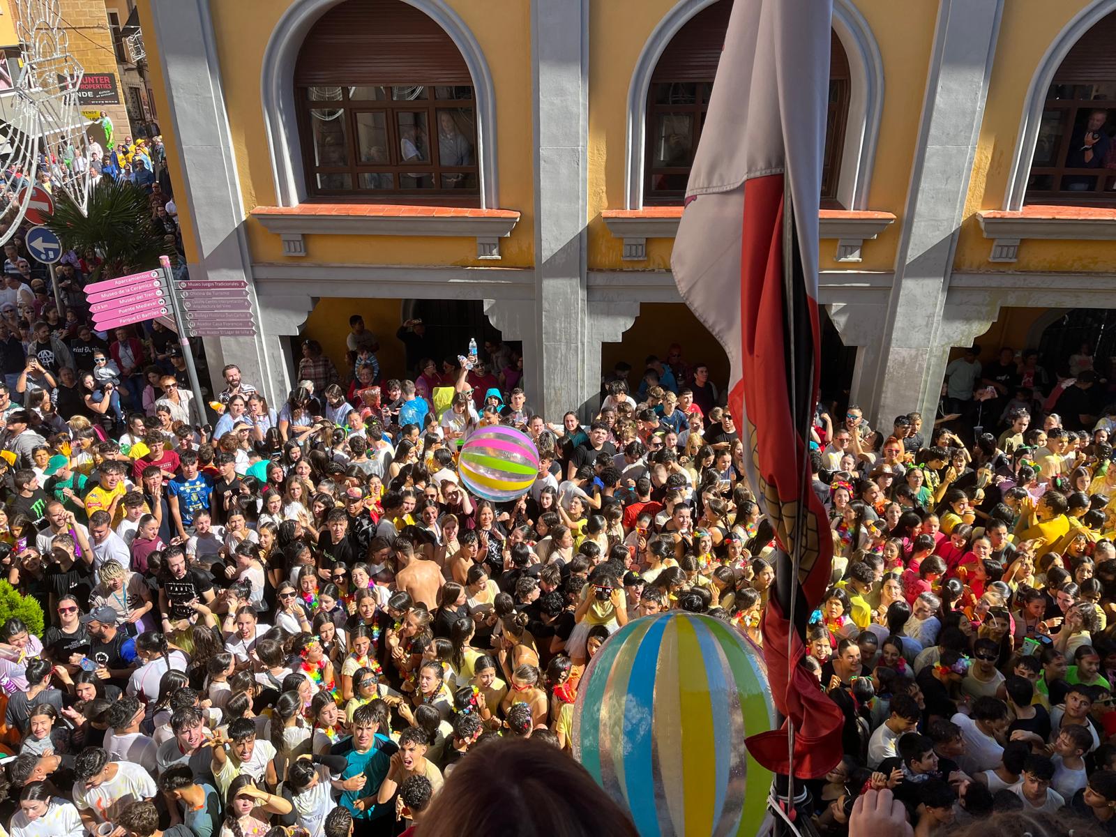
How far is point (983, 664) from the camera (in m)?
5.312
